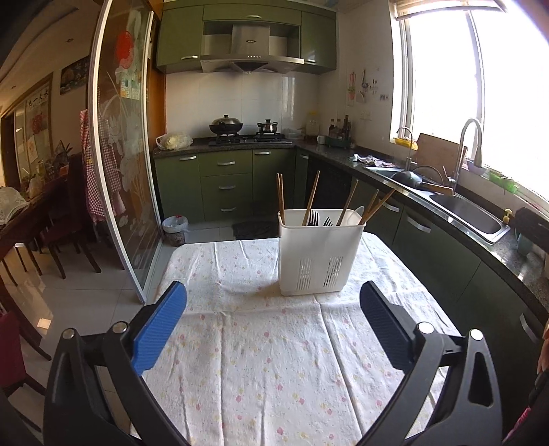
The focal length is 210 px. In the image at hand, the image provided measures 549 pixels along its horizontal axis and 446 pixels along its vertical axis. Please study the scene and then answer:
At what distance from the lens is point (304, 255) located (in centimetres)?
34.8

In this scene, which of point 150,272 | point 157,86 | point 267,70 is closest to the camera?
point 150,272

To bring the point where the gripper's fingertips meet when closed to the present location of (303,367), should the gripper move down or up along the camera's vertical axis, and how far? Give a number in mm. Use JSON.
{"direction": "down", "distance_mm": 180}

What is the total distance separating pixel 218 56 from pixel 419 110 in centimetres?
171.7

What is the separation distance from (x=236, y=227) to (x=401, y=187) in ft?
5.157

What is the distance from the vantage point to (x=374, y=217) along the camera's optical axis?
0.946 m

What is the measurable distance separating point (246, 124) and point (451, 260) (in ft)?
7.282

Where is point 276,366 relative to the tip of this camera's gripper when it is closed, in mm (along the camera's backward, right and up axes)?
(-135, 6, -178)

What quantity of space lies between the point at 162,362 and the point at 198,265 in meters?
0.255

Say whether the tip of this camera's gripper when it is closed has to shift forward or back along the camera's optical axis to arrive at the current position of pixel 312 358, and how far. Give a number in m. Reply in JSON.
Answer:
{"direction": "forward", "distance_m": 0.147}

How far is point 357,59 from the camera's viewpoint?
1.403 m

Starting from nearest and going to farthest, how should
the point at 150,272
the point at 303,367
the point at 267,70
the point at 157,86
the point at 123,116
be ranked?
1. the point at 303,367
2. the point at 123,116
3. the point at 150,272
4. the point at 157,86
5. the point at 267,70

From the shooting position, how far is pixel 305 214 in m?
0.369

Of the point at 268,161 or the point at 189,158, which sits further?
the point at 268,161

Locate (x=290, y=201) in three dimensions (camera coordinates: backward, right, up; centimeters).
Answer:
(-211.6, 17.8, 24.1)

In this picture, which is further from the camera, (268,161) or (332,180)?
(268,161)

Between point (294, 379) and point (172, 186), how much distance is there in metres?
1.845

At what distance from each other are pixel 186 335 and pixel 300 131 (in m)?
2.331

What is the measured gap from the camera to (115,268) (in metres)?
1.403

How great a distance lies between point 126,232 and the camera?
107.1 cm

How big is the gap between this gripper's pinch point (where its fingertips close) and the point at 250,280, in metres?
0.320

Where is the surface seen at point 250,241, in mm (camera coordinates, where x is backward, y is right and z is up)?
(-568, -59, -44)

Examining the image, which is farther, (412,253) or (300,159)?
(300,159)

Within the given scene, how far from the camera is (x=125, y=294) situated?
1.186m

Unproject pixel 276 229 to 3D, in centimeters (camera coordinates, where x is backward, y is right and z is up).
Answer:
(-204.6, 3.5, -4.3)

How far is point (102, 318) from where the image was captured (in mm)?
960

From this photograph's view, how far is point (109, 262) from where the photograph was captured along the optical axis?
1.451 metres
